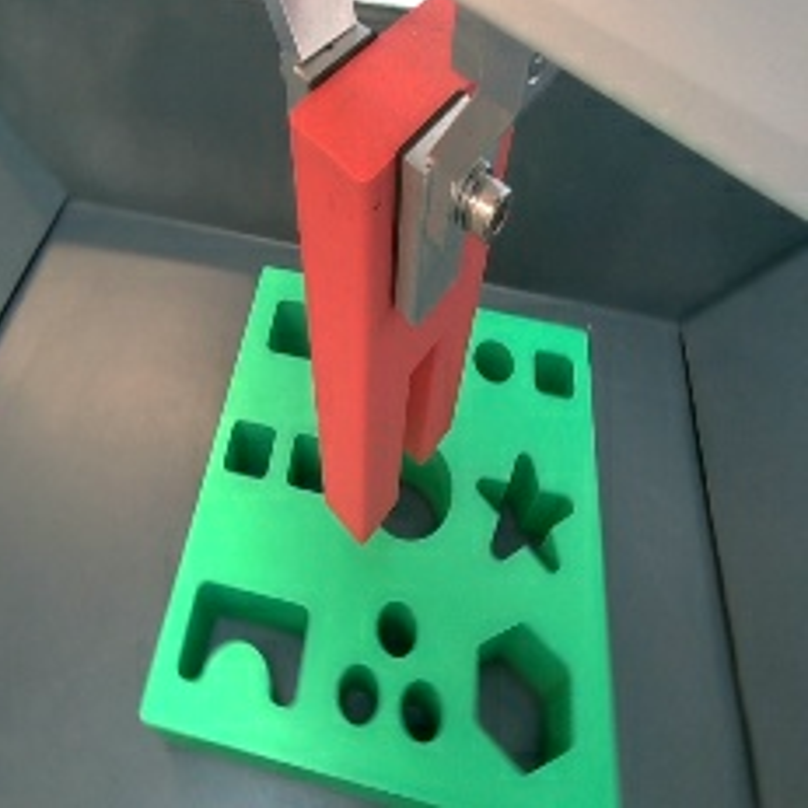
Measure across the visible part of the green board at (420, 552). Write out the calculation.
Actual size ≈ 22.5 cm
Endpoints: (197, 510), (603, 588)
Size in the image = √((603 - 197)² + (588 - 510)²) = 413 px
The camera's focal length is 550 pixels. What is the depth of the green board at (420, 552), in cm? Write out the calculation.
Depth = focal length · actual size / size in the image = 550 · 22.5 / 413 = 30.0 cm
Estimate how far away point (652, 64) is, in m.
0.07
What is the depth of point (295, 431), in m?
0.33
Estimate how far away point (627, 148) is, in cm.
37.9
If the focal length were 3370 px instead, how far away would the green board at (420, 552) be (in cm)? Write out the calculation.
Depth = focal length · actual size / size in the image = 3370 · 22.5 / 413 = 183.6 cm
